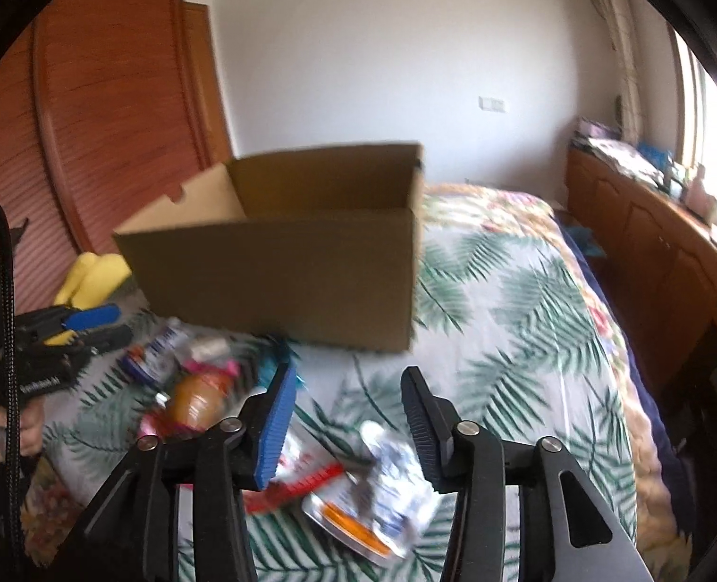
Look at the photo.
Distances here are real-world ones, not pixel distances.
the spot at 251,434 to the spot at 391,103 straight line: 2021 mm
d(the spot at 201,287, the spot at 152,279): 76 mm
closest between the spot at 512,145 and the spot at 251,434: the spot at 251,434
